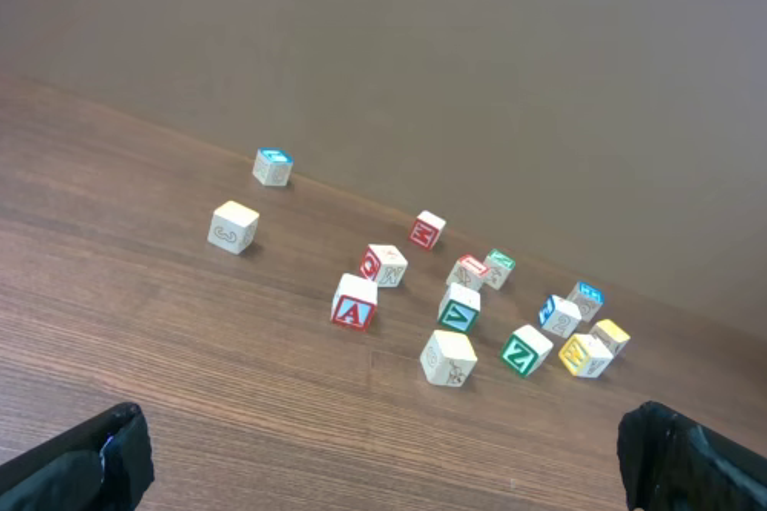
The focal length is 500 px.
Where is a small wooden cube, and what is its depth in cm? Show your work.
Position in the image: (233, 218)
Edge pixels: (224, 247), (241, 206)
Apparent span = sqrt((241 - 224)**2 + (247 - 206)**2) = 44 px
True span ~ 3.7 cm
Depth = focal length * true span / apparent span = 500 * 3.7 / 44 = 42.0 cm
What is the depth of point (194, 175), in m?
0.502
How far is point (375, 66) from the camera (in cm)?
54.4
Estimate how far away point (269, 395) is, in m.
0.309
